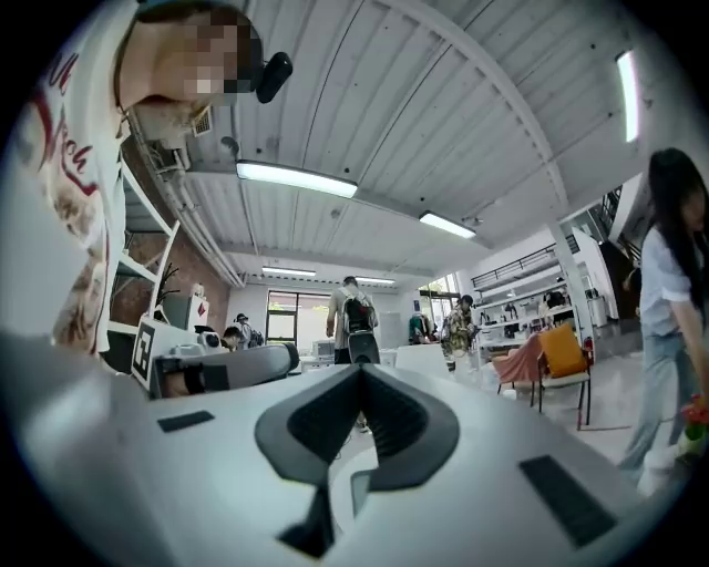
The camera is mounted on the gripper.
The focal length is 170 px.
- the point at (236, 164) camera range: 114.7 cm
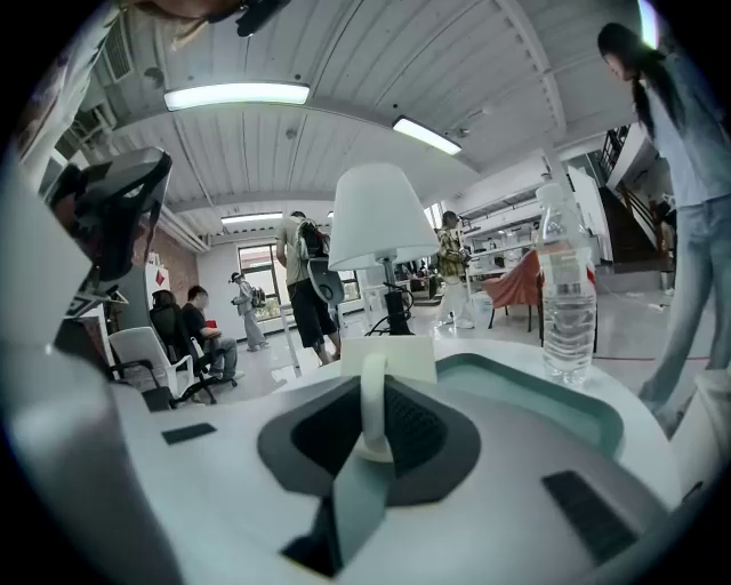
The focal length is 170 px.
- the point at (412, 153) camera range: 248.0 cm
